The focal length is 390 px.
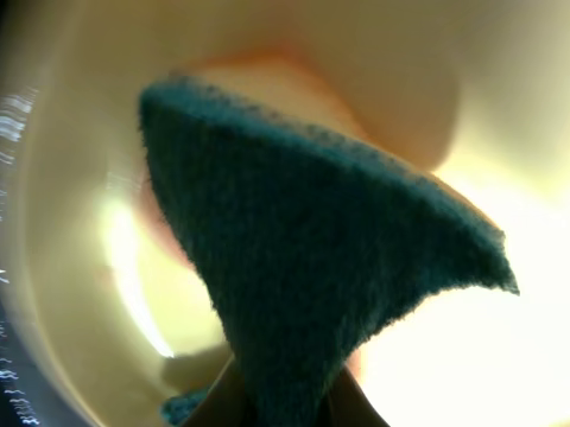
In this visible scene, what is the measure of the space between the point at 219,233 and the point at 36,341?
71 mm

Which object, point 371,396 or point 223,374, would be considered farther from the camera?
point 371,396

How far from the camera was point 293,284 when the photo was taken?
6.8cm

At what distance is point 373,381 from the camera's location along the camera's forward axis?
114 millimetres

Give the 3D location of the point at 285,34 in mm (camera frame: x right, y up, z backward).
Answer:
(0, 34, -73)

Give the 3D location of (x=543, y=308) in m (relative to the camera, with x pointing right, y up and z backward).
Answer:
(0.070, -0.026, -0.103)

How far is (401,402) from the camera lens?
11.8 cm

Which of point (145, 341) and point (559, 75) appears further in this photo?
point (145, 341)

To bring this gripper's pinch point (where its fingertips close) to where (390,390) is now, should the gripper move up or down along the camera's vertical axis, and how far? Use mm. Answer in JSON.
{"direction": "down", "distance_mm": 20}

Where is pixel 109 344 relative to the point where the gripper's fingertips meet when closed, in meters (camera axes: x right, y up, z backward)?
(-0.047, -0.002, -0.010)

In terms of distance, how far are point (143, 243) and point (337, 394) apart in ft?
0.187

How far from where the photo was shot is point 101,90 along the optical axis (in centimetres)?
7.7

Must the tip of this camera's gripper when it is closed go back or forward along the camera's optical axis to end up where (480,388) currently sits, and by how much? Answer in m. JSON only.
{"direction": "forward", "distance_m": 0.021}

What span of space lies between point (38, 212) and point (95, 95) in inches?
1.27

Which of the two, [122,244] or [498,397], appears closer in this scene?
[122,244]

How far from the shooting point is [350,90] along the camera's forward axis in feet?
0.255

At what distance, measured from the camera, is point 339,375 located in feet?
0.227

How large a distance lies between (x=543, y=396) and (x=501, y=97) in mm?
97

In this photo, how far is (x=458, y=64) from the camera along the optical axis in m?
0.075

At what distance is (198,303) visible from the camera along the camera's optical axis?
0.100m

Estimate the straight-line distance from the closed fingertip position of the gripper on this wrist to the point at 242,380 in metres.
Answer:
0.029

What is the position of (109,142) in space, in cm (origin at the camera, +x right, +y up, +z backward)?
(-3.7, 1.5, -8.2)

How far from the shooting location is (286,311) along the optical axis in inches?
2.71

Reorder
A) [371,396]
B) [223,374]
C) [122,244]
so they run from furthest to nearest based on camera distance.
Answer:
[371,396] > [122,244] > [223,374]

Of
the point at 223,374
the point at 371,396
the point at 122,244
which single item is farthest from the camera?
the point at 371,396

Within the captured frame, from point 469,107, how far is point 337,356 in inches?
2.22

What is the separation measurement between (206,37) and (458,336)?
99mm
